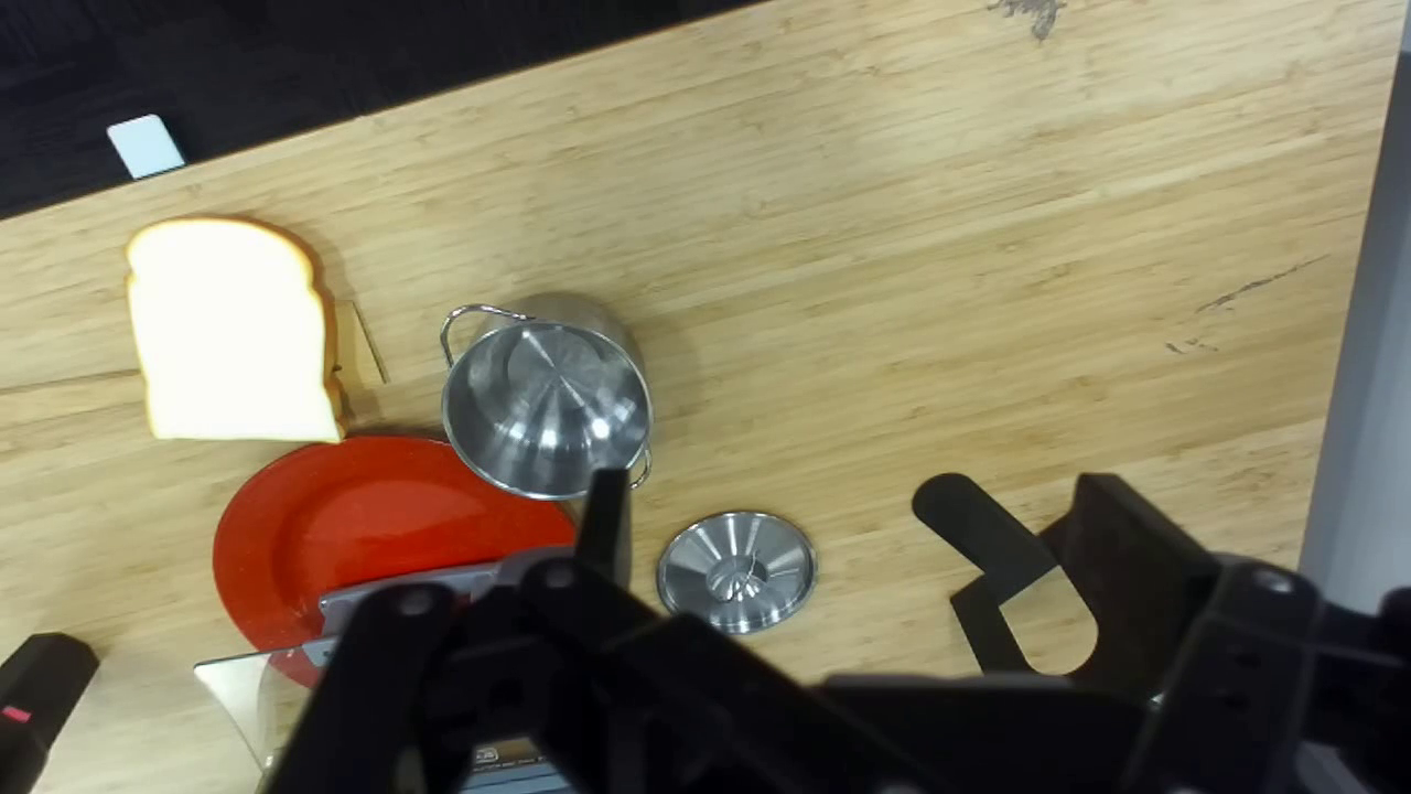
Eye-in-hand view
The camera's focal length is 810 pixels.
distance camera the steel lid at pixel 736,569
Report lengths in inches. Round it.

24 inches.

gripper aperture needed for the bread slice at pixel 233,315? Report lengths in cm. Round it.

11 centimeters.

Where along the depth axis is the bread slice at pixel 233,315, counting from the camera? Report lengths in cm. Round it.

47 centimeters.

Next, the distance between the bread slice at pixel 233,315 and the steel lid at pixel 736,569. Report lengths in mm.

375 millimeters.

